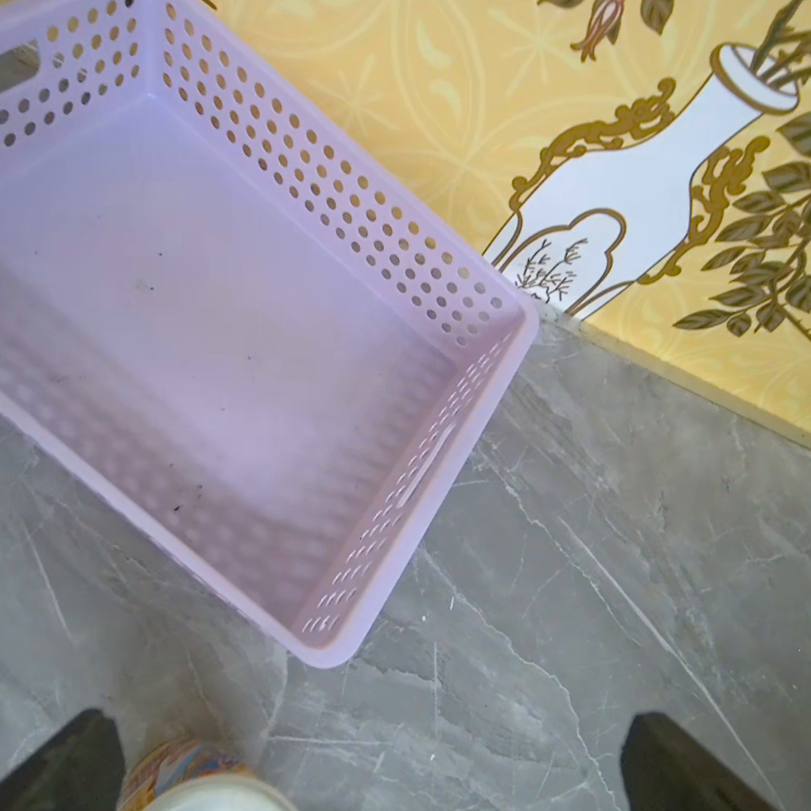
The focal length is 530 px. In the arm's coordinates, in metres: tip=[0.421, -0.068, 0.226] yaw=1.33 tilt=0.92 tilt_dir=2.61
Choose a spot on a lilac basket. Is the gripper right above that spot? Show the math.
Lilac basket: pixel (133, 240)
Where the gripper would land: (222, 702)
Error right in the picture ≈ -0.084 m
Error up in the picture ≈ 0.268 m
Picture right, in the arm's axes = (cos(yaw), sin(yaw)) = (cos(1.33), sin(1.33)) = (0.238, 0.971)
Picture up, in the arm's axes = (-sin(yaw), cos(yaw)) = (-0.971, 0.238)
Move = error right × picture right + error up × picture up = -0.084 × (0.238, 0.971) + 0.268 × (-0.971, 0.238) = (-0.280, -0.018) m
Goal = tip + move = (0.421, -0.068) + (-0.280, -0.018) = (0.141, -0.086) m
Length of the move = √((-0.280)² + (-0.018)²) = 0.281 m
Lined up (within 0.02 m)? 0.281 ≥ 0.02, so no
